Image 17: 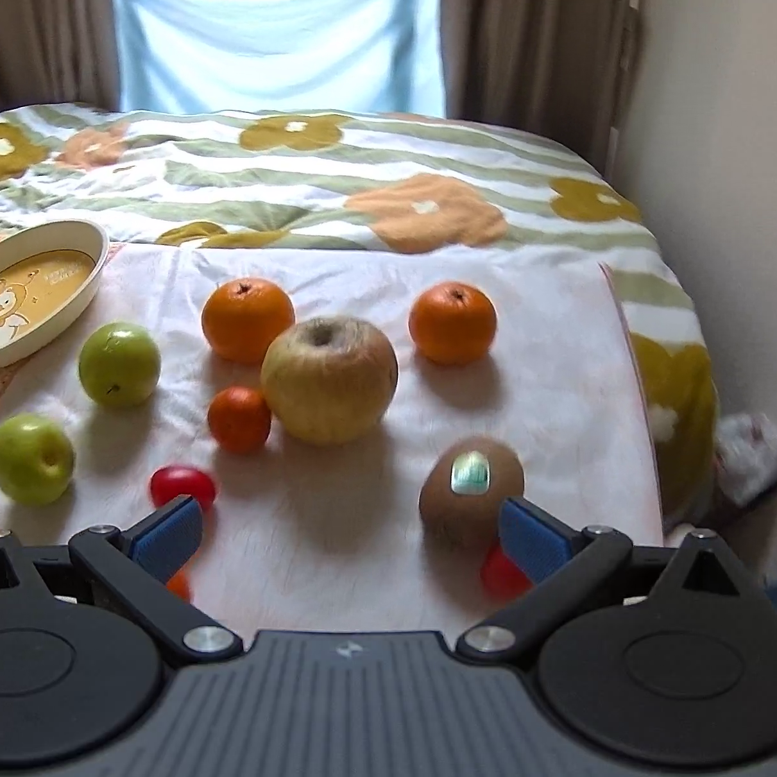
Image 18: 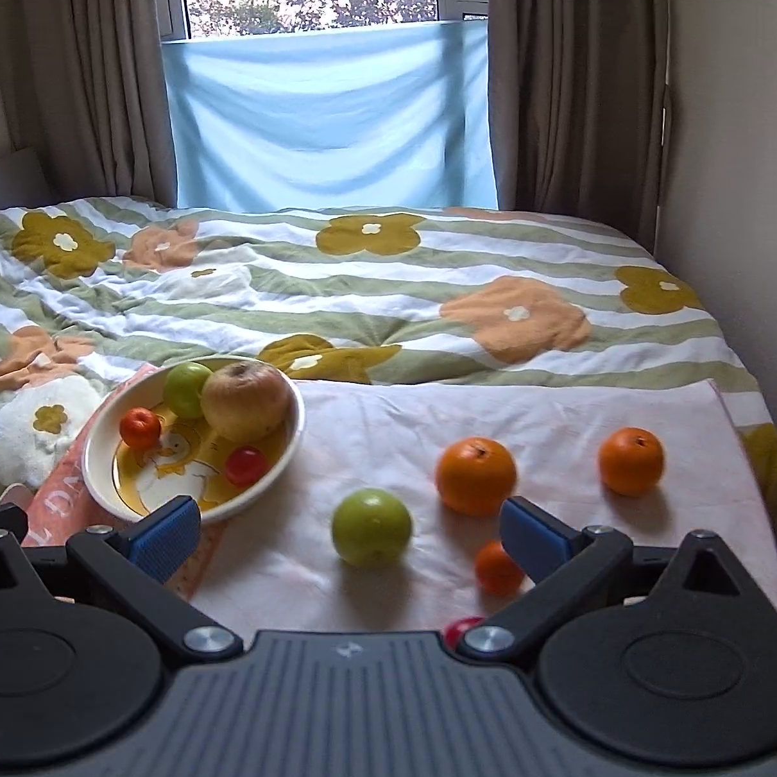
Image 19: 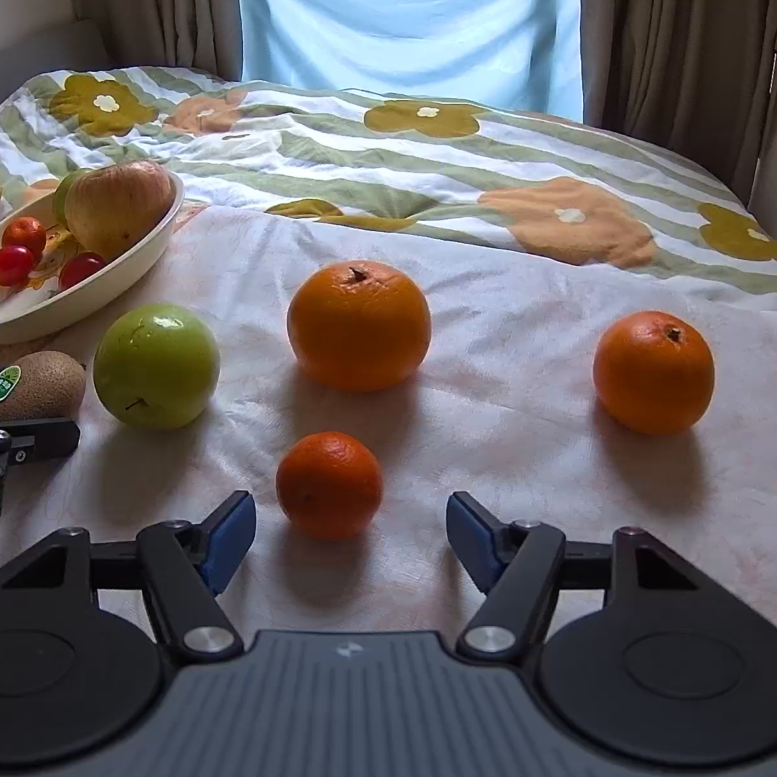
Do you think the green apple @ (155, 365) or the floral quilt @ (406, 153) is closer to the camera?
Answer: The green apple.
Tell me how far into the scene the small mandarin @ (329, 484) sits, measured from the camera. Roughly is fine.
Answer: 148 millimetres.
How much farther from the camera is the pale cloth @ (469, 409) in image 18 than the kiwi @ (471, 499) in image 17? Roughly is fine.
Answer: 214 millimetres.
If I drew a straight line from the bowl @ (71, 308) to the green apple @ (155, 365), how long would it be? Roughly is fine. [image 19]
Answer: 103 millimetres.
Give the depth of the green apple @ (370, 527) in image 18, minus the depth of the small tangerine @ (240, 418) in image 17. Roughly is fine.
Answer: 40 millimetres.
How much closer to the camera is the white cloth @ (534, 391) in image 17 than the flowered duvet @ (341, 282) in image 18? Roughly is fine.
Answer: 703 millimetres.
